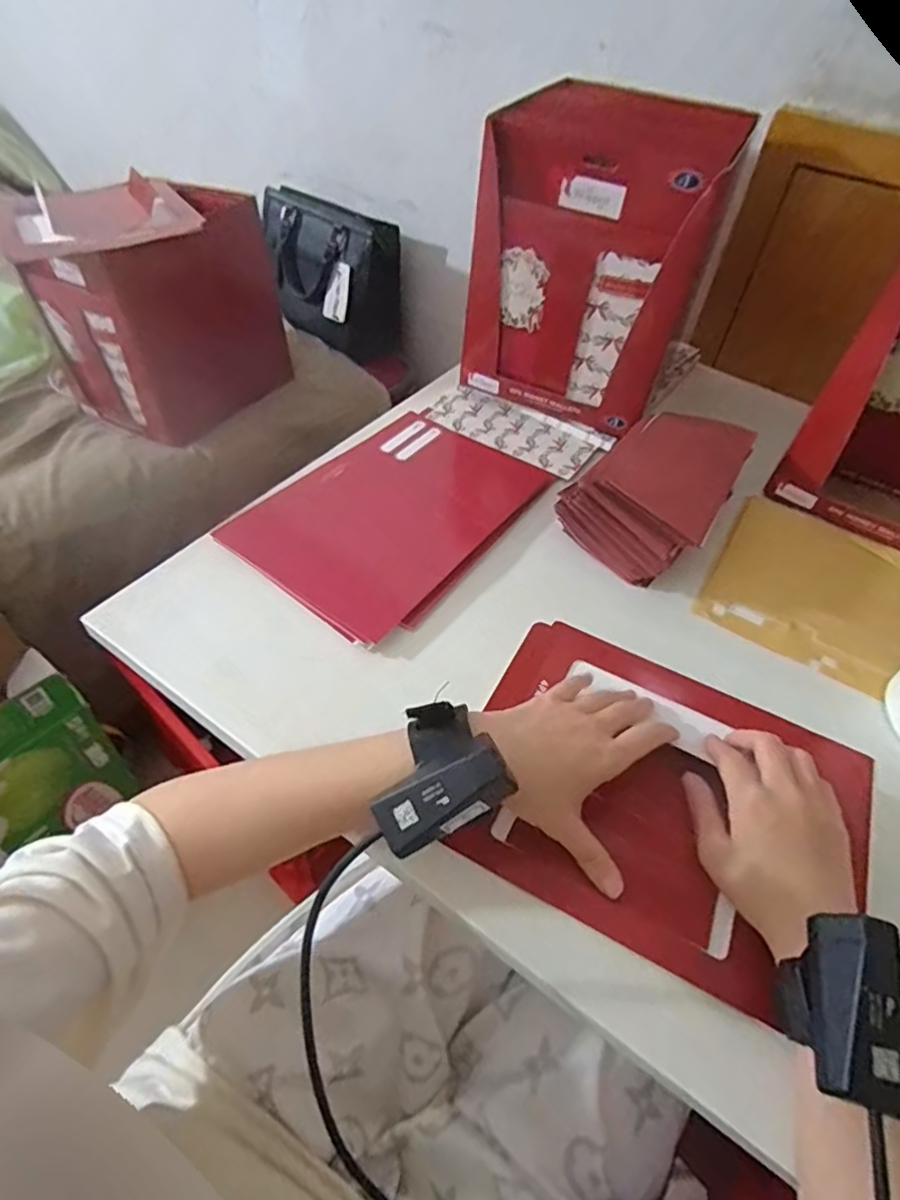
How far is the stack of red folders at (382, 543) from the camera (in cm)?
56.5
